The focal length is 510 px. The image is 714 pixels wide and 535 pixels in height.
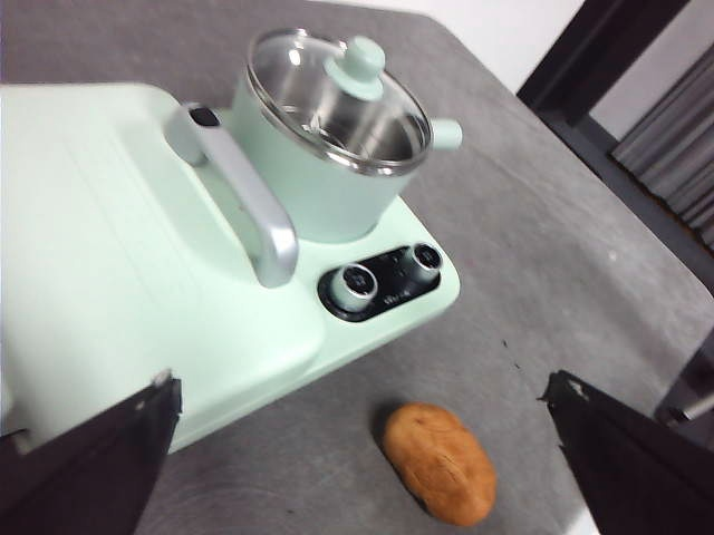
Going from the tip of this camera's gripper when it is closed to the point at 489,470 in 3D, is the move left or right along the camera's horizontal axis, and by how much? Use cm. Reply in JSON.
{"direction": "right", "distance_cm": 8.9}

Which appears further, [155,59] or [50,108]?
[155,59]

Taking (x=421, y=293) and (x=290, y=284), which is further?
(x=421, y=293)

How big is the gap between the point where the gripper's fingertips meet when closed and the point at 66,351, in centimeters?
19.1

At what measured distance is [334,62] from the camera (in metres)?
0.38

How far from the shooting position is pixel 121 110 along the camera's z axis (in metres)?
0.36

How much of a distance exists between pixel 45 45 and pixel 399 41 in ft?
1.91

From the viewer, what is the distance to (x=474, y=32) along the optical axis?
121.9 centimetres

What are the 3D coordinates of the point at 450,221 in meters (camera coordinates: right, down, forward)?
(0.105, -0.058, 0.625)

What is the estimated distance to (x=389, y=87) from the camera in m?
0.44

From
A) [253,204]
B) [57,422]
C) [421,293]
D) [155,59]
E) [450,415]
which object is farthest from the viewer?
[155,59]

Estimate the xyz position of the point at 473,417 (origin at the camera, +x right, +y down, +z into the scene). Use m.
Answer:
(0.096, 0.133, 0.452)

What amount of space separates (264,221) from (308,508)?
0.637 feet

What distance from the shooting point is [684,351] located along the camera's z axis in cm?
68.2

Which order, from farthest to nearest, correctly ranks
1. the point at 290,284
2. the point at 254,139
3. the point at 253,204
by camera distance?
1. the point at 254,139
2. the point at 290,284
3. the point at 253,204

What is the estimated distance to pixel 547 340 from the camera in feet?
1.85

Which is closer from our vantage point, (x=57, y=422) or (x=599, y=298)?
(x=57, y=422)

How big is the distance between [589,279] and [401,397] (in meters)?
0.39

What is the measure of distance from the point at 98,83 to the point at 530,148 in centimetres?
65.6

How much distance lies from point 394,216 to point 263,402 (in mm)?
230

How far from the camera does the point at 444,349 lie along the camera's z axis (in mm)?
486

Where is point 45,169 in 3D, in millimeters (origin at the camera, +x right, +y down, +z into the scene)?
(-190, -58, 303)

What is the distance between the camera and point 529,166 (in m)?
0.82

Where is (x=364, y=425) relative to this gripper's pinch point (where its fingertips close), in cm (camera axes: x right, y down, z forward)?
(-0.2, 9.4, 27.5)

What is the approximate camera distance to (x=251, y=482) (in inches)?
13.15

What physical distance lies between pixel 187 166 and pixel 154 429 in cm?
27.8

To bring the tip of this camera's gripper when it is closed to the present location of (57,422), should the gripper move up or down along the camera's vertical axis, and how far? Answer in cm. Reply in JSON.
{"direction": "down", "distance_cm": 4.0}
